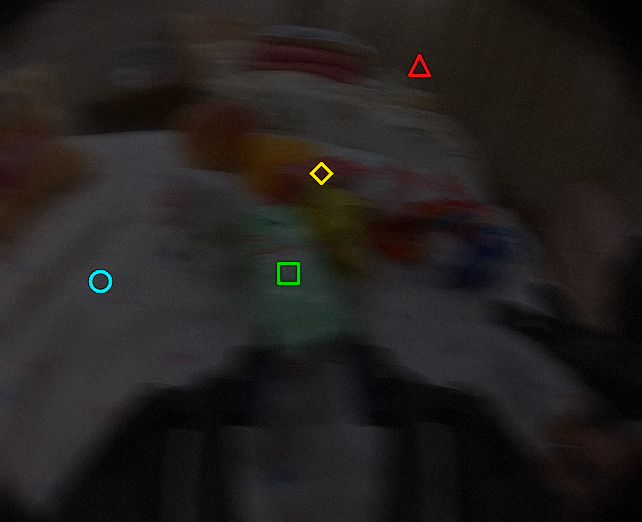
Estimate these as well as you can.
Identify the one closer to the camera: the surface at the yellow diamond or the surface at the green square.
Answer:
The surface at the green square.
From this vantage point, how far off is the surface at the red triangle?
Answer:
Around 128.5 cm.
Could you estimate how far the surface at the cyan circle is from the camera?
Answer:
Around 13.0 cm.
